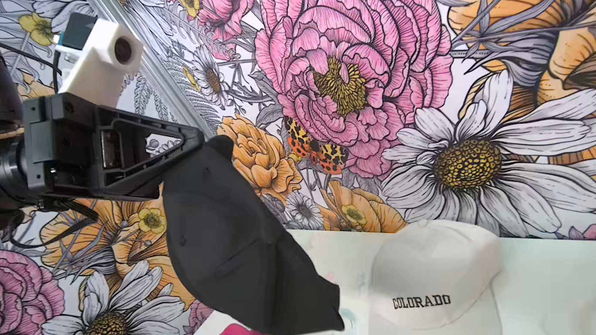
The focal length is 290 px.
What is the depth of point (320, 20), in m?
0.42
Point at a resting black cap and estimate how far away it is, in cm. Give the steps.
Pixel: (241, 263)
Edge pixels: (174, 167), (296, 334)
Size in pixels = √((296 - 174)² + (334 - 167)²) = 207 px
True size ≈ 16.6 cm
Depth = focal length · true size / size in pixels = 290 · 16.6 / 207 = 23.3 cm
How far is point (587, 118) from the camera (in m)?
0.33
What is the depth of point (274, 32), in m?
0.47
